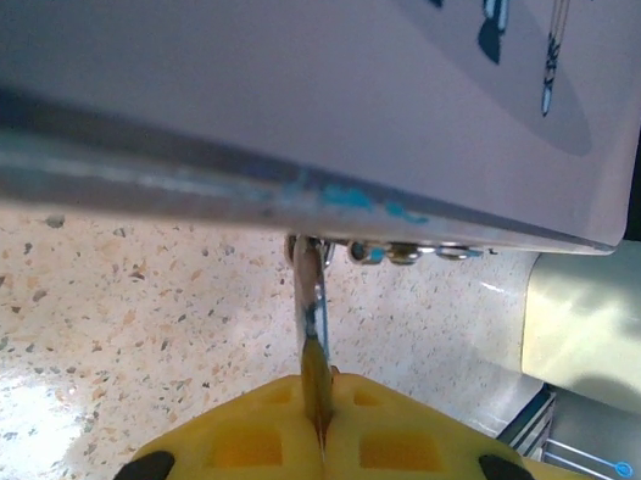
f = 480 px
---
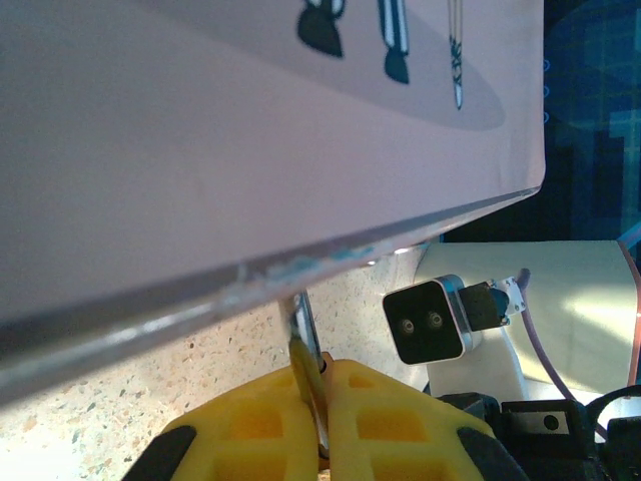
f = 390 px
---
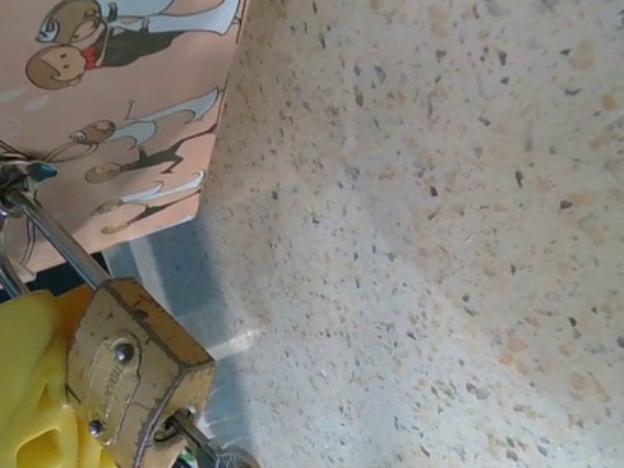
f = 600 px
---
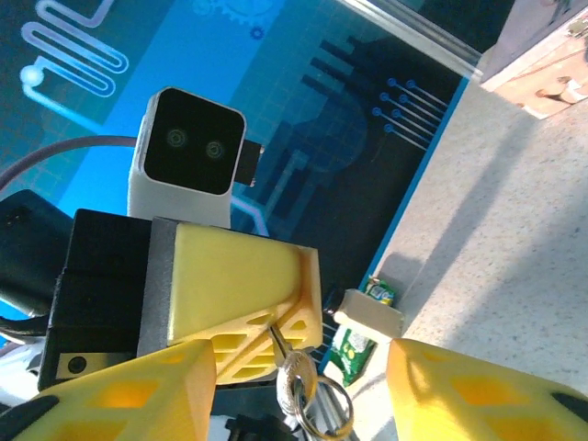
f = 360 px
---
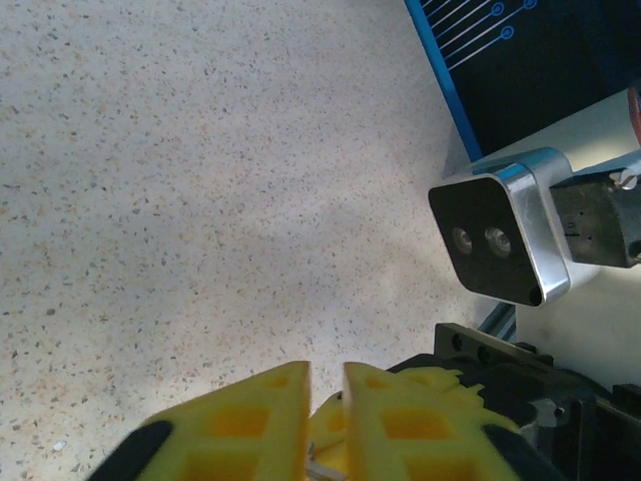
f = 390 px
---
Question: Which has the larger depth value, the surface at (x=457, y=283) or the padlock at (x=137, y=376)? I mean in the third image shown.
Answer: The surface at (x=457, y=283)

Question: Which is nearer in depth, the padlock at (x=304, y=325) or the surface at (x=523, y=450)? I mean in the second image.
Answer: The padlock at (x=304, y=325)

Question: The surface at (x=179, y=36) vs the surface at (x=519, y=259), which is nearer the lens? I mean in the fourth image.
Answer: The surface at (x=519, y=259)

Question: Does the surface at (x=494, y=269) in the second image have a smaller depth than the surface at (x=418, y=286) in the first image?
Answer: No

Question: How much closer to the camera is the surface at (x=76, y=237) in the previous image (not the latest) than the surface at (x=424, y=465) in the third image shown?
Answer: 27 millimeters

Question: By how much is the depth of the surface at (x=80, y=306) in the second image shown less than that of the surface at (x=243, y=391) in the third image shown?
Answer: 264 millimeters

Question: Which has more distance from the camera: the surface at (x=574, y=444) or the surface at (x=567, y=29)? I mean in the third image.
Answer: The surface at (x=574, y=444)

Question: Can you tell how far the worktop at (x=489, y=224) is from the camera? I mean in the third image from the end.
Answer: 110 millimeters

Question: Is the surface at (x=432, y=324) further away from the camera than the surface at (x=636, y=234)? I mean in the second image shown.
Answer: No

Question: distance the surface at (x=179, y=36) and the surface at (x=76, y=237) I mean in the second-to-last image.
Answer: 726 millimeters

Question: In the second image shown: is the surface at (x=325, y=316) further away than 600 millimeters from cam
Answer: No

